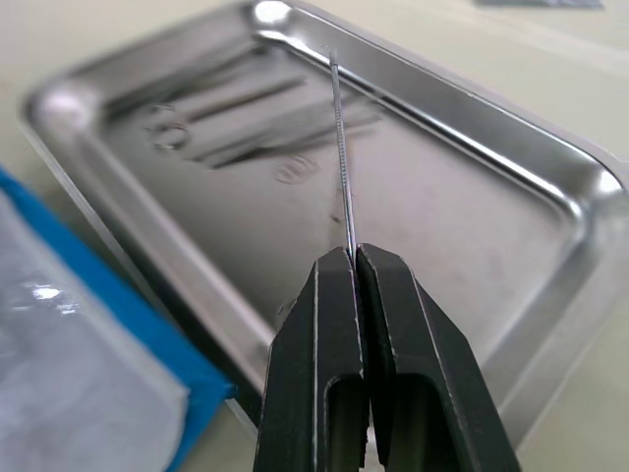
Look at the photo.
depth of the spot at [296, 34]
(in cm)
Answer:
27.6
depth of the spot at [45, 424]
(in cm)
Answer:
14.8
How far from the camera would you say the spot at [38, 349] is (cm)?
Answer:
16.5
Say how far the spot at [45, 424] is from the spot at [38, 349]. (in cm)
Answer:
3.3
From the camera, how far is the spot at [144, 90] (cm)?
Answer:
26.0
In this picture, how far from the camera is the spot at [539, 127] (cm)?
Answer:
18.8
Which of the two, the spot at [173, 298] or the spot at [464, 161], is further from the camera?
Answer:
spot at [464, 161]
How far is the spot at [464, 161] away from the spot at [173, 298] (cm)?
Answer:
16.4
